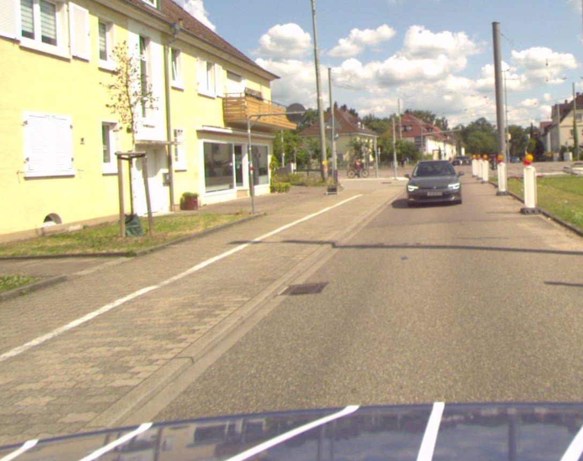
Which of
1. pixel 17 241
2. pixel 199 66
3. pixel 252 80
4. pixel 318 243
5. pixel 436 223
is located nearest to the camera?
pixel 318 243

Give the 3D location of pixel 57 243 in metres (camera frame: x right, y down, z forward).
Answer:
(-4.73, 0.17, 12.82)

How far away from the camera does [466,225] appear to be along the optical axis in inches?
429

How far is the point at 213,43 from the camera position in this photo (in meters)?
22.6

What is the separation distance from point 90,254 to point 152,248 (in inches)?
38.5

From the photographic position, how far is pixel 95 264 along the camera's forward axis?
9.78 m

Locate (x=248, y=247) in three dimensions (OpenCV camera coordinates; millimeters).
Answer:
(-694, 307, 10544)

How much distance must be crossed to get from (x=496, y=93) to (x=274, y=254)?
19.2 meters

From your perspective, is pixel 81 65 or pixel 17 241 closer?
pixel 17 241

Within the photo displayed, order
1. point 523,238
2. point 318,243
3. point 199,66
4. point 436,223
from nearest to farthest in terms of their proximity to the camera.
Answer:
point 523,238
point 318,243
point 436,223
point 199,66

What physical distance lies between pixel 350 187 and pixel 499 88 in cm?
1054

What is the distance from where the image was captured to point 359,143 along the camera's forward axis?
78.1 meters

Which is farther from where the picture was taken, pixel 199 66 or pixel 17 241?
pixel 199 66

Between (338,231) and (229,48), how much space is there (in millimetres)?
16595

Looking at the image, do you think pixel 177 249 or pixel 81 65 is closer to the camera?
pixel 177 249

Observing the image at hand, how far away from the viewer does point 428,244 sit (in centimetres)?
903

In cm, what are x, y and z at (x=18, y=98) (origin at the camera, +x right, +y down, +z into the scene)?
(-564, -300, 1268)

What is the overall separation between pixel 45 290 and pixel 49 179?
621cm

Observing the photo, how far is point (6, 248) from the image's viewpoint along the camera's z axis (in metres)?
12.6

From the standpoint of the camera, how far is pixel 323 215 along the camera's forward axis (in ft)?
50.5

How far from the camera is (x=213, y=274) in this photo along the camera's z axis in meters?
8.43

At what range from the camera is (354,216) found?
567 inches

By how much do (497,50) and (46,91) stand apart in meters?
19.8
